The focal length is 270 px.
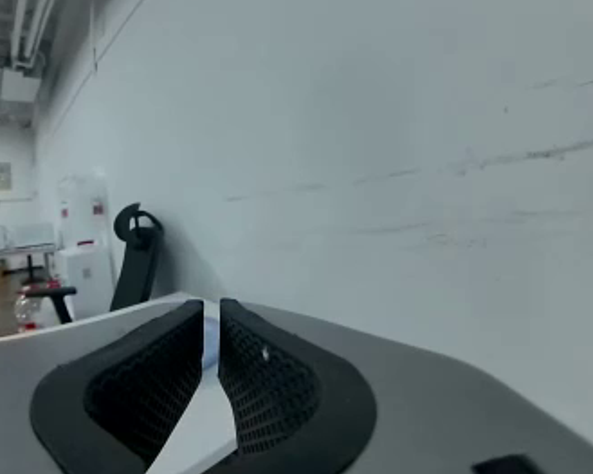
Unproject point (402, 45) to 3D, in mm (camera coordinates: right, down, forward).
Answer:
(238, -364, 475)

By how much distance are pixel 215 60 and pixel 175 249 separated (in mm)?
732

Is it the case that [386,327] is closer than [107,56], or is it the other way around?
[386,327]

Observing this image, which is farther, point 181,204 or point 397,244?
point 181,204

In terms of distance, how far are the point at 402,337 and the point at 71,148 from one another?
271.4 centimetres

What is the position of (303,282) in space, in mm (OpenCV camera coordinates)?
(20, 114, 724)

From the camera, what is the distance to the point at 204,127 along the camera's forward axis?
0.809 meters

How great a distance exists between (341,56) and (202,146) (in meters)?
0.524

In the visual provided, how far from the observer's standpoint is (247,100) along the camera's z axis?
697mm

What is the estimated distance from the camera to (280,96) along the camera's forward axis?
64.4cm

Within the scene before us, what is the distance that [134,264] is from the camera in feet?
3.144

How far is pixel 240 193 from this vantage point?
781 millimetres

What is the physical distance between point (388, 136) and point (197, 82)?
26.00 inches

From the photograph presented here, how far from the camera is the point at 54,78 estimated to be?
2088mm

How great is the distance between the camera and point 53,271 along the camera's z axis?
2.682 metres

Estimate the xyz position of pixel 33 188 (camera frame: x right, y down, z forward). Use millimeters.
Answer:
(-5070, -707, 3685)

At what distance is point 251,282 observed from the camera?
82.4 centimetres

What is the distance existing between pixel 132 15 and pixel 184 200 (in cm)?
111.3

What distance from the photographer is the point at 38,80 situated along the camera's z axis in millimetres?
1967

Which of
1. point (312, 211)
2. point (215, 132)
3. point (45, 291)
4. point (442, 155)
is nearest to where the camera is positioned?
point (442, 155)

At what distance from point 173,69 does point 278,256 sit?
0.809 m

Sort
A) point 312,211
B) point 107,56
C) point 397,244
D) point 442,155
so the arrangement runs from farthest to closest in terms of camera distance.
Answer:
point 107,56
point 312,211
point 397,244
point 442,155

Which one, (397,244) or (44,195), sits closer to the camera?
(397,244)
